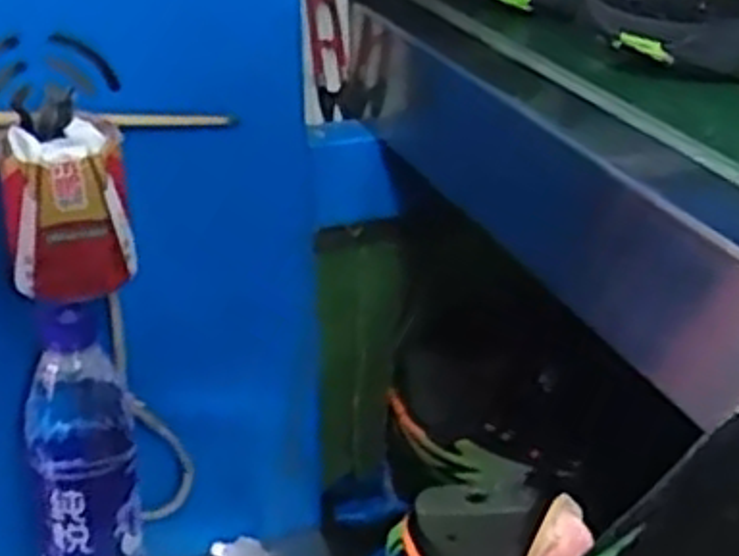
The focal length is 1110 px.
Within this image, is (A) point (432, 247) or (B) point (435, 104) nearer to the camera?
(B) point (435, 104)

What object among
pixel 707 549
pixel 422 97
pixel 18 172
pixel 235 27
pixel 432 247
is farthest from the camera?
pixel 432 247

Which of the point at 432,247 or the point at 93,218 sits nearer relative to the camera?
the point at 93,218

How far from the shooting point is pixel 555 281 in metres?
0.518

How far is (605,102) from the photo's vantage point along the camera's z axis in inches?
20.61

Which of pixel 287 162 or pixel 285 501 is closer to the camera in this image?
pixel 287 162

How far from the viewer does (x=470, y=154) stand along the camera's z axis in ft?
1.909

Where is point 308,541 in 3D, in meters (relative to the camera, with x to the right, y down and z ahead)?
(-0.045, 0.198, 0.840)

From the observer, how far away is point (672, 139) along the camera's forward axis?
1.571 feet

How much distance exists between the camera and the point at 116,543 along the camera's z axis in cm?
71.0

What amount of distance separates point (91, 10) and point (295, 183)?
19.3cm

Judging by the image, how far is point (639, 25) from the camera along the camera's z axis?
1.806 ft

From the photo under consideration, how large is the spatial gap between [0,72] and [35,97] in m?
0.028

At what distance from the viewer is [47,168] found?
582mm

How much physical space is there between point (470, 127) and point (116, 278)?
0.705 feet

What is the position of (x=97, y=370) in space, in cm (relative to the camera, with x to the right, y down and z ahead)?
(-16.5, 5.6, 68.4)

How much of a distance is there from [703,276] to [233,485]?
484 mm

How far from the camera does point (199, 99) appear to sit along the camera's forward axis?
29.55 inches

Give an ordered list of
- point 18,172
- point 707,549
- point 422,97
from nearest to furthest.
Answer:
point 707,549, point 18,172, point 422,97

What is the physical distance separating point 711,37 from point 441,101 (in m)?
0.148

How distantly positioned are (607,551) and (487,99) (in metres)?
0.380

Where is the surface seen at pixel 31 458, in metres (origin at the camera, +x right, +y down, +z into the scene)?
(-0.203, 0.109, 0.683)

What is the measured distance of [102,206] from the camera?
0.607m
